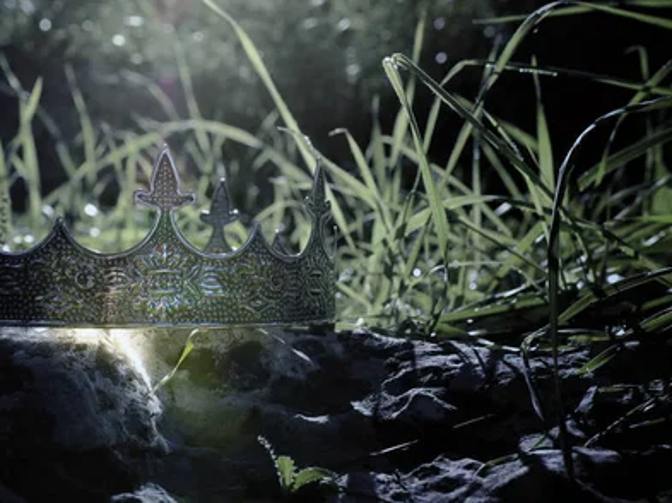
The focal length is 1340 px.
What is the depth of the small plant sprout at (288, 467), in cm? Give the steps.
Endpoints: (257, 440), (336, 480)
Real size ≈ 2.7 cm
Apparent size = √((336 - 257)² + (480 - 440)²) = 89 px
Distance from the camera = focal length · real size / apparent size = 1340 · 2.7 / 89 = 40.7 cm
